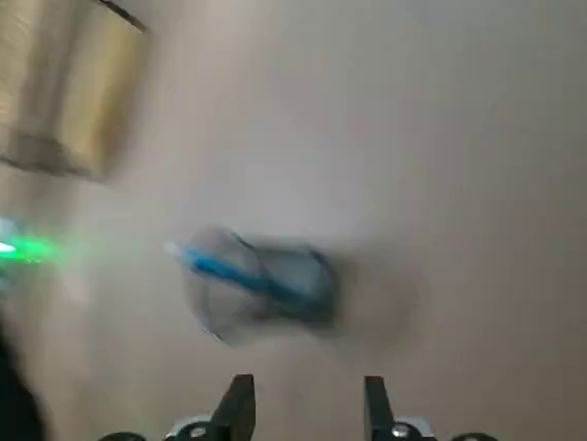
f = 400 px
In the photo, the pen holder at (273, 286) is found to the left of the gripper.
The horizontal offset in the image from the tool tip to the blue marker at (233, 274) is 0.08 meters to the left.
In the pointing direction, the distance still to close between the jaws and the pen holder at (273, 286) is 0.22 meters.
Along the gripper's pointing direction, the blue marker at (233, 274) lies ahead of the fingertips by 0.21 meters.
In the camera picture, the vertical way to aim at the blue marker at (233, 274) is up.
